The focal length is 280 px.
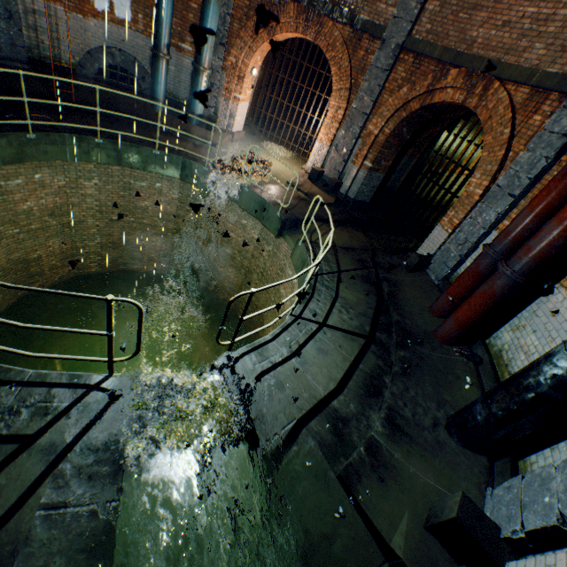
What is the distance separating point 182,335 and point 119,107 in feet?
31.4

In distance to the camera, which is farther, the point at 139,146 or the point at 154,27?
the point at 154,27

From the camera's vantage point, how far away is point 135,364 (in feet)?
47.1

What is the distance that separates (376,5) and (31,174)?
10.6 m

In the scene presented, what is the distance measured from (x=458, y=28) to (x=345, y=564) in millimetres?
10881

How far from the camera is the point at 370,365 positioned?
4.83 metres

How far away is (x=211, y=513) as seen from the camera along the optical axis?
2.80 m

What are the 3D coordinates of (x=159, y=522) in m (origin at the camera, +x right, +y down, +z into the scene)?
(-1.15, 2.21, 2.62)

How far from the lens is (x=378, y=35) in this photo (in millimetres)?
8305

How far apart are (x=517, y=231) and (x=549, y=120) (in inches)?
95.8

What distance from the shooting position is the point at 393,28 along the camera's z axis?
7.97 metres

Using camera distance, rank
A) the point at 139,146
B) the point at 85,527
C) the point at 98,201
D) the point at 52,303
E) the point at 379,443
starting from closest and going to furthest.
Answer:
the point at 85,527
the point at 379,443
the point at 139,146
the point at 98,201
the point at 52,303

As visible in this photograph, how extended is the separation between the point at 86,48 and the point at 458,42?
1070cm

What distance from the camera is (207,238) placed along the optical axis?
34.7 feet

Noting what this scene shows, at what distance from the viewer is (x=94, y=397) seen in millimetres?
3025

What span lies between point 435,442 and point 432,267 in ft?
15.4

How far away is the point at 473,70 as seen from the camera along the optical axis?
6922 millimetres

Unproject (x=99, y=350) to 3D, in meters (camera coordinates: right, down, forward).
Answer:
(-8.69, 3.16, 13.40)

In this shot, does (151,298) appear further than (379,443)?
Yes

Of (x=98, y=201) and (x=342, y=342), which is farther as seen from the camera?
(x=98, y=201)

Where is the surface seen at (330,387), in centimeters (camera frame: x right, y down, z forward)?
(70, 154, 419)

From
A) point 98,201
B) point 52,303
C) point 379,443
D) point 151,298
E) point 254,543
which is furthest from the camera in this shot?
point 151,298

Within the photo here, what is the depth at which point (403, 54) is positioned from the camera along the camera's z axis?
816 cm
